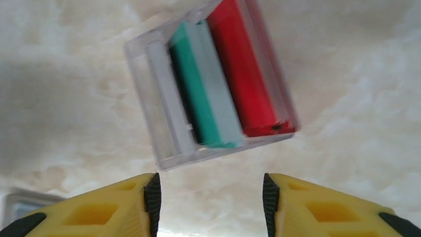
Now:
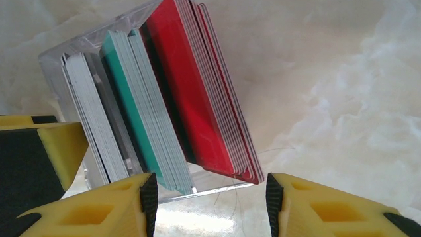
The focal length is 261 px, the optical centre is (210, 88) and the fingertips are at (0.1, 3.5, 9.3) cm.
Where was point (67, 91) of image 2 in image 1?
[144, 72]
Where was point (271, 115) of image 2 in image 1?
[318, 91]
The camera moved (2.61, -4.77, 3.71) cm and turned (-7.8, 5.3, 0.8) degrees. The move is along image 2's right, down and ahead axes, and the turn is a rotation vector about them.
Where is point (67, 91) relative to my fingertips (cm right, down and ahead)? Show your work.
Match in image 1: (144, 72)
Lens distortion: small
With the camera's turn undone = (144, 72) rotated by (7.8, -5.3, -0.8) degrees = (116, 36)
Parallax in y = 36 - 91 = -55 px
Pixels from centre = 36 - 88 = -52 px
Depth = (focal length · move down - pixels from centre · move ahead) / parallax = (261 · (-4.77) - (-52) · 3.71) / (-55) = (-1244.97 - (-192.92)) / (-55) = -1052.05 / (-55) = 19.1 cm
Right of the camera = (x - centre x) · depth / focal length = (67 - 210) · 19.1 / 261 = -10.5 cm
Down from the camera = (y - centre y) · depth / focal length = (91 - 88) · 19.1 / 261 = 0.2 cm
From the fingertips = (right, down, depth) - fingertips = (-10.5, 0.2, 19.1) - (0.1, 3.5, 9.3) = (-10.6, -3.3, 9.8) cm
Would closing now pinch that exact spot? no
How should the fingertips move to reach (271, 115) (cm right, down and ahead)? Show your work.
Match in image 1: (318, 91)
Lens distortion: small
With the camera's turn undone = (318, 91) rotated by (7.8, -5.3, -0.8) degrees = (291, 54)
Parallax in y = 54 - 115 = -61 px
Pixels from centre = 54 - 88 = -34 px
Depth = (focal length · move down - pixels from centre · move ahead) / parallax = (261 · (-4.77) - (-34) · 3.71) / (-61) = (-1244.97 - (-126.14)) / (-61) = -1118.83 / (-61) = 18.3 cm
Right of the camera = (x - centre x) · depth / focal length = (271 - 210) · 18.3 / 261 = 4.3 cm
Down from the camera = (y - centre y) · depth / focal length = (115 - 88) · 18.3 / 261 = 1.9 cm
From the fingertips = (right, down, depth) - fingertips = (4.3, 1.9, 18.3) - (0.1, 3.5, 9.3) = (4.2, -1.6, 9.0) cm
Would closing now pinch that exact spot? no
